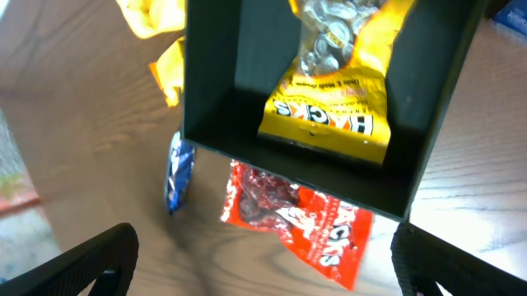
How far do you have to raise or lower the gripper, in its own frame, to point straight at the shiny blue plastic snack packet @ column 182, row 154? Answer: down by 8.0 cm
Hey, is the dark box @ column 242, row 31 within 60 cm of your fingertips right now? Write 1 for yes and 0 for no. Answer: 1
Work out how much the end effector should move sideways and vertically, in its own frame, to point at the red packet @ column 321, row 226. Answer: right by 5.6 cm, down by 10.2 cm
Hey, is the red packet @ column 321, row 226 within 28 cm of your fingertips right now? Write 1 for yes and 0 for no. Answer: 1
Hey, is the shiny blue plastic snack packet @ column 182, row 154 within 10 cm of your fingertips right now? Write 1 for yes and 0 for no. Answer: 0
